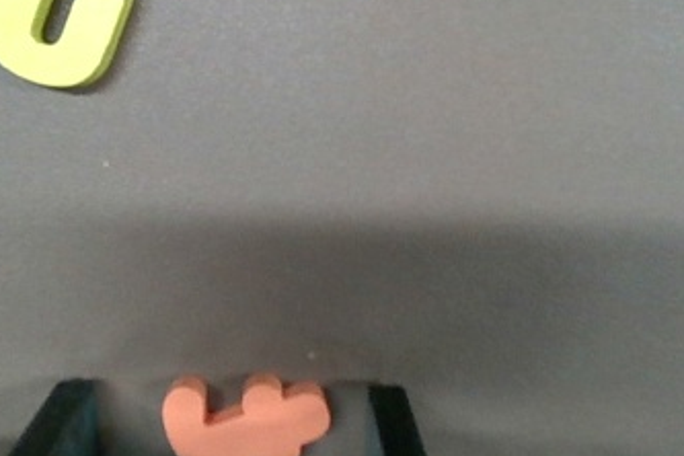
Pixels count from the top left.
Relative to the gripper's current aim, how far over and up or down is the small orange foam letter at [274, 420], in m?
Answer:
0.008 metres right; 0.008 metres up.
